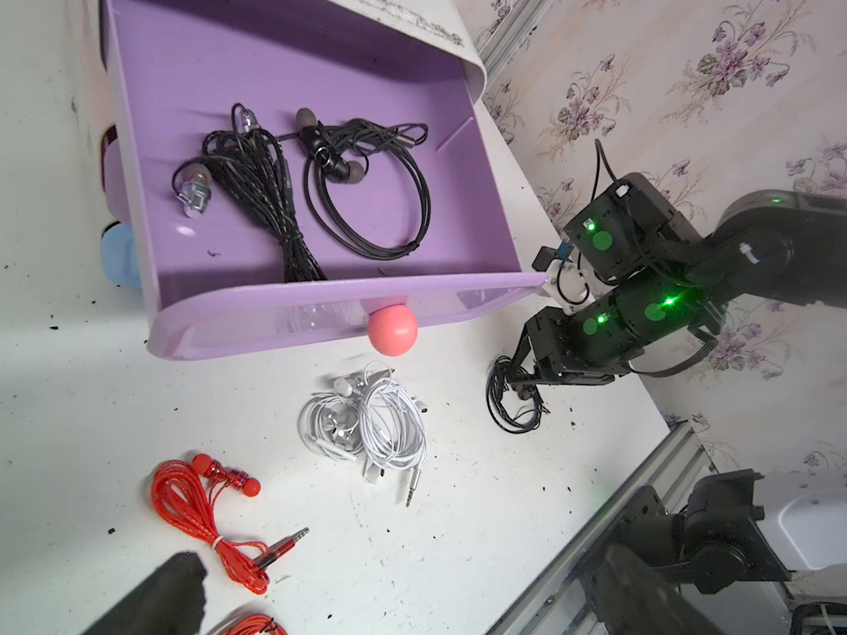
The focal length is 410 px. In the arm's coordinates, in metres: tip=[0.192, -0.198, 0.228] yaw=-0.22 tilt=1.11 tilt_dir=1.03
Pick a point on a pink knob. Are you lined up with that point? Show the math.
Pink knob: at (391, 323)
Going straight down, the gripper lands at: (212, 590)
Offset right in the picture ≈ 0.022 m
Offset up in the picture ≈ 0.096 m
Picture right, in the arm's axes = (cos(yaw), sin(yaw)) = (cos(-0.22), sin(-0.22)) = (0.976, -0.218)
Picture up, in the arm's axes = (-sin(yaw), cos(yaw)) = (0.218, 0.976)
Move = offset right × picture right + offset up × picture up = 0.022 × (0.976, -0.218) + 0.096 × (0.218, 0.976) = (0.042, 0.089) m
Target = tip + move = (0.192, -0.198) + (0.042, 0.089) = (0.234, -0.109) m
Length of the move = √(0.042² + 0.089²) = 0.098 m
Lined up (within 0.02 m)? 0.098 ≥ 0.02, so no
